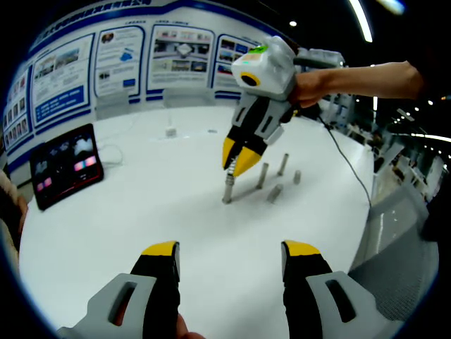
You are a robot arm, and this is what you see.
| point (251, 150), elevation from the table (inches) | 4 |
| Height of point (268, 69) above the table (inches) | 9 |
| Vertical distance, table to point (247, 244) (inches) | 0 |
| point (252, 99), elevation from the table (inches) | 7 |
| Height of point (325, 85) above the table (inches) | 9 |
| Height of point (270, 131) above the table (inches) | 5 |
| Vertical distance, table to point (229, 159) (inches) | 3 |
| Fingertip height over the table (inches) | 3 |
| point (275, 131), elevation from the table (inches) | 6 |
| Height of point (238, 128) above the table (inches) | 5 |
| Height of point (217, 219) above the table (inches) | 0 |
